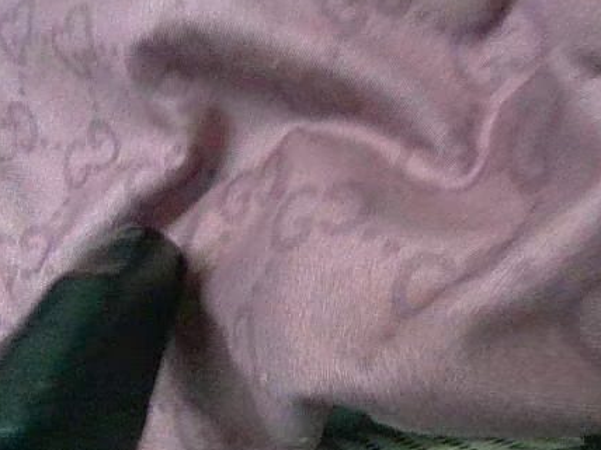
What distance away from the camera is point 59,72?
107 mm

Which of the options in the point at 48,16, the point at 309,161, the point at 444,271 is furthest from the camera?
the point at 48,16

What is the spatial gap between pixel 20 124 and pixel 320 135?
0.208 feet

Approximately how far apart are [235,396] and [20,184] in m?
0.058

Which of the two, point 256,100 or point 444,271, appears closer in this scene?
point 444,271

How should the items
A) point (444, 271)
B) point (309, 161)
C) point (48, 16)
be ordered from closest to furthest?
point (444, 271) → point (309, 161) → point (48, 16)

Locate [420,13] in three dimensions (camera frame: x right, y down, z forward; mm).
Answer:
(16, -28, 77)

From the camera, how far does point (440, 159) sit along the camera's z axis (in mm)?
76

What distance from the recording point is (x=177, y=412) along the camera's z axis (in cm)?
9.6

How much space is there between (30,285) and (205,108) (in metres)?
0.045

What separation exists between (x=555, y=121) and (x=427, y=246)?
0.021 metres

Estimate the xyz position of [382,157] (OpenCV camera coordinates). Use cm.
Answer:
(1.1, -0.9, 7.9)

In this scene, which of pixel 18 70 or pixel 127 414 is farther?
pixel 18 70

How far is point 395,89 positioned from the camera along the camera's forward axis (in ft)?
0.253

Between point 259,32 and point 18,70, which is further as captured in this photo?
point 18,70

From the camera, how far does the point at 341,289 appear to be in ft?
0.218

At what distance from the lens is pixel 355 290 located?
6.5 cm

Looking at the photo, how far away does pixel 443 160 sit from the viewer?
0.075m

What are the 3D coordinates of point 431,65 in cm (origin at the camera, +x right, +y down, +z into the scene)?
(1.8, -2.1, 7.7)

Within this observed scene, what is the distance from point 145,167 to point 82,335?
0.039 meters

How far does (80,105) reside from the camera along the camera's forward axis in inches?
4.10

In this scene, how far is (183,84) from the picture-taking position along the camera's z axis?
3.64 inches
